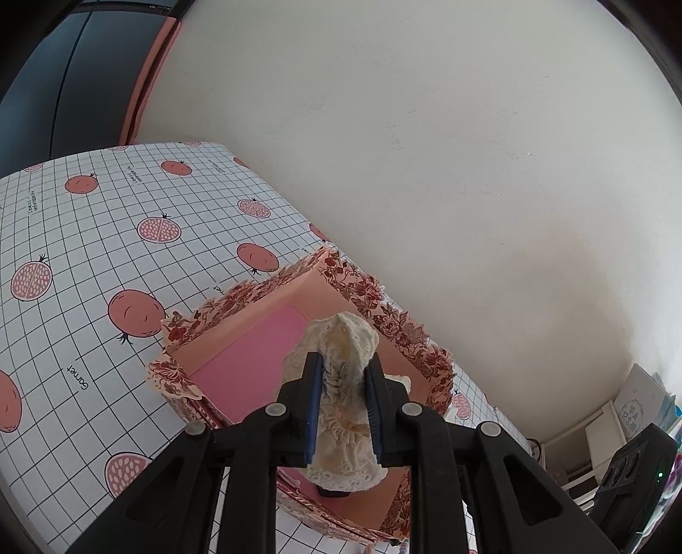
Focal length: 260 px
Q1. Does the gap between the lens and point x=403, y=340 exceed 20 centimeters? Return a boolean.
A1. true

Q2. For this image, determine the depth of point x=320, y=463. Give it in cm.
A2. around 9.6 centimeters

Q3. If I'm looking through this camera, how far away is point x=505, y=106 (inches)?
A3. around 13.9 inches

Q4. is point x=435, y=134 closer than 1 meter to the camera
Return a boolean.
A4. true

